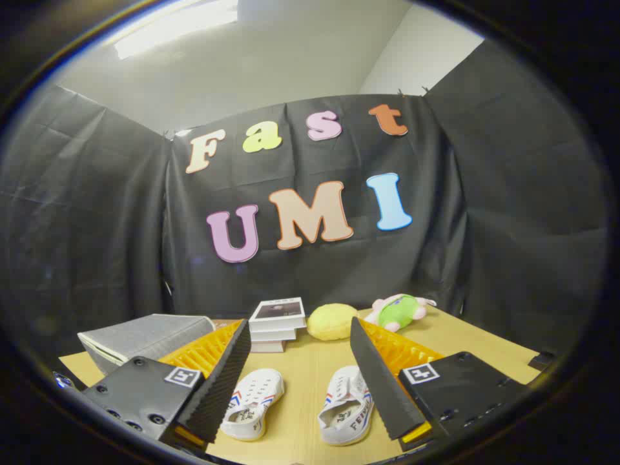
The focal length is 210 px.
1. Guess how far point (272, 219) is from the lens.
1145 mm.
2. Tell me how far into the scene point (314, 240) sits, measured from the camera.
1099 mm.
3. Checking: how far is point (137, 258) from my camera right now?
904 mm.
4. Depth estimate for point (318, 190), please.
1126 mm.
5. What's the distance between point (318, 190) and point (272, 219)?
314 mm.
